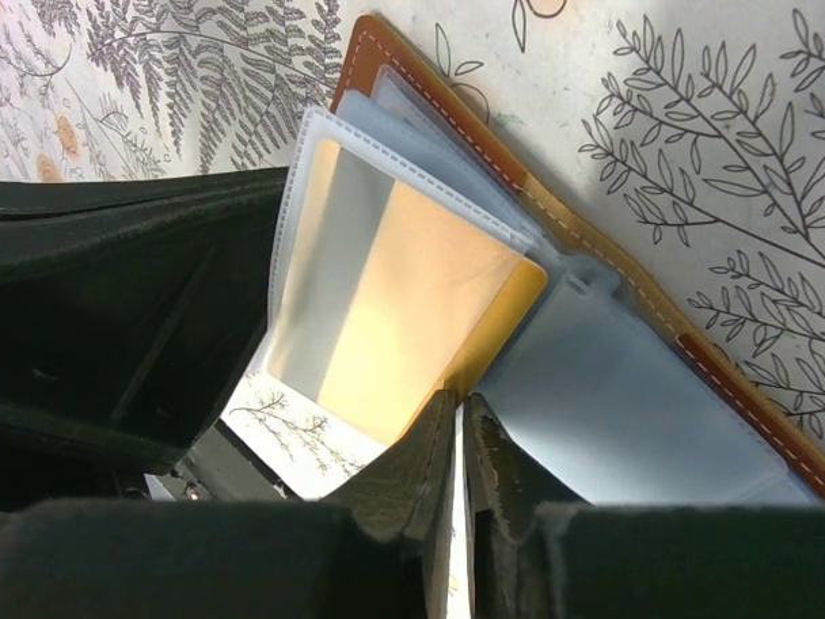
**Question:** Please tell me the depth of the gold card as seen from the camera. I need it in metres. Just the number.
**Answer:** 0.139

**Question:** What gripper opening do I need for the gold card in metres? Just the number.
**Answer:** 0.059

